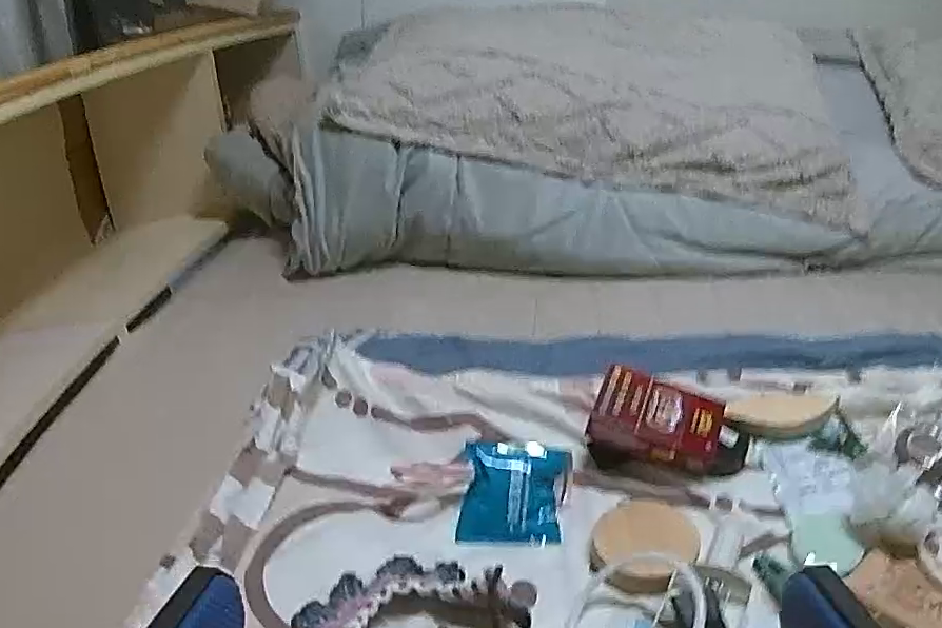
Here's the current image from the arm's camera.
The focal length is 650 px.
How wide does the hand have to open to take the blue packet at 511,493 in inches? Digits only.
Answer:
2.4
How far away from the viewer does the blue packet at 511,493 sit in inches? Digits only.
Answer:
15.6
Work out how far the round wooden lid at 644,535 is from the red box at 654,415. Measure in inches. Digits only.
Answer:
3.4
